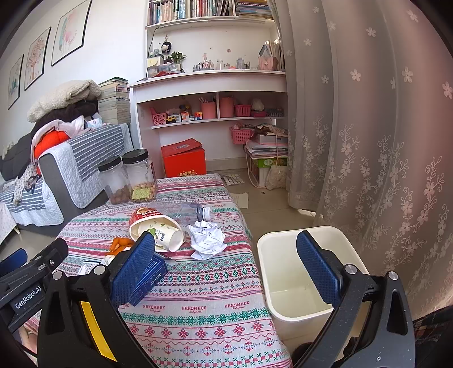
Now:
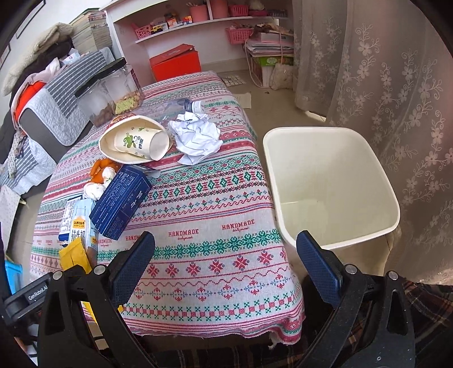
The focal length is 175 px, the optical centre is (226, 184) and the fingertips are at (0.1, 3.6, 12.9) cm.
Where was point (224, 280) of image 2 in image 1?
[225, 341]
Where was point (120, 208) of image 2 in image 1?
[143, 283]
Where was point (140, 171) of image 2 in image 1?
[161, 259]
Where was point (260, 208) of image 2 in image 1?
[254, 293]
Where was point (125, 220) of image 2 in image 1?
[144, 293]
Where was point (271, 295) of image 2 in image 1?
[262, 351]
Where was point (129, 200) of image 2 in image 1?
[151, 278]
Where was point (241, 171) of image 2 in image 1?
[240, 267]
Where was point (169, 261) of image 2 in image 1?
[181, 327]
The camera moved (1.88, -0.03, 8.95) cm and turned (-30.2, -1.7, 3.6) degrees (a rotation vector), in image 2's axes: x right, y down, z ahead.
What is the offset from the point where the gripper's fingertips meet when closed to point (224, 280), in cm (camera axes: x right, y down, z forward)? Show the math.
Match in image 1: (225, 341)
Lens distortion: too large to triangulate
Estimated depth ~ 17.5 cm
Right of the camera ~ -0.3 cm
Down from the camera ~ 10.8 cm
From the fingertips = (right, down, depth) - fingertips = (-0.3, 10.8, 17.5) - (0.1, 3.6, 12.9) = (-0.4, 7.2, 4.6) cm
If I closed now, would that point be between the fingertips? no
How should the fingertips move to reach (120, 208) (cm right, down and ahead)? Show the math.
Match in image 1: (143, 283)
Lens distortion: significant, but it mostly cancels in the depth
With the camera's turn undone = (143, 283) rotated by (30.2, 1.7, -3.6) degrees = (163, 185)
Disparity in x = 163 - 120 = 43 px
Pixels from centre = 163 - 226 = -63 px
Depth = (focal length * move right - pixels from centre * move ahead) / disparity = (175 * 1.88 - (-63) * 8.95) / 43 = (329 - (-563.85)) / 43 = 892.85 / 43 = 20.8 cm
Right of the camera ~ -14.7 cm
Down from the camera ~ 3.2 cm
From the fingertips = (right, down, depth) - fingertips = (-14.7, 3.2, 20.8) - (0.1, 3.6, 12.9) = (-14.8, -0.4, 7.9) cm
If I closed now, would that point be between the fingertips? no
